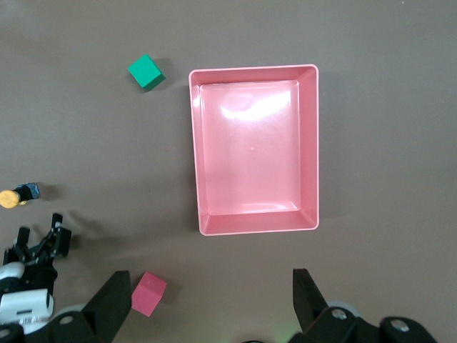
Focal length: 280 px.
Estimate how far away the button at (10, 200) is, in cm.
57.6
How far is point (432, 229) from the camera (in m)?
0.665
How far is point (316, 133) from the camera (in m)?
0.541
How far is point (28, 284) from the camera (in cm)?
49.1
